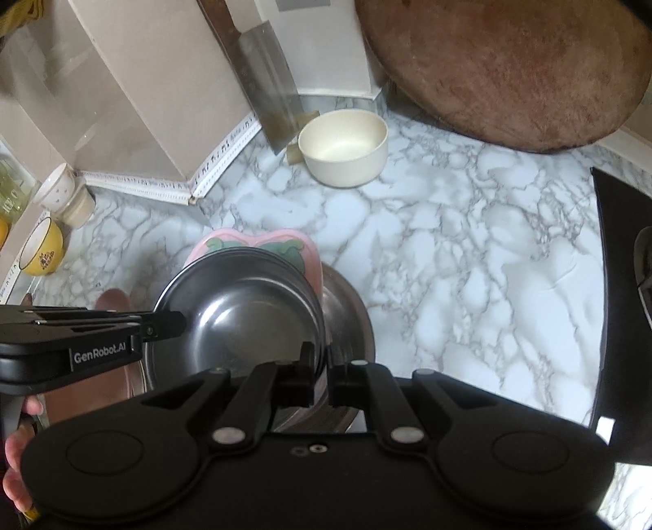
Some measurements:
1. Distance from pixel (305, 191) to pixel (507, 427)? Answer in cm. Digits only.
37.2
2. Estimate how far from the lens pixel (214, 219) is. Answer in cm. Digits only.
38.4
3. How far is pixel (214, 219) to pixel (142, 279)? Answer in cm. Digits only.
14.0
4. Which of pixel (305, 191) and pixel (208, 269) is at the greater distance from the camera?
pixel (305, 191)
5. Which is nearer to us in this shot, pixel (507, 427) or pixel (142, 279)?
pixel (507, 427)
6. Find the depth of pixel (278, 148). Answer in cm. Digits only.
43.5
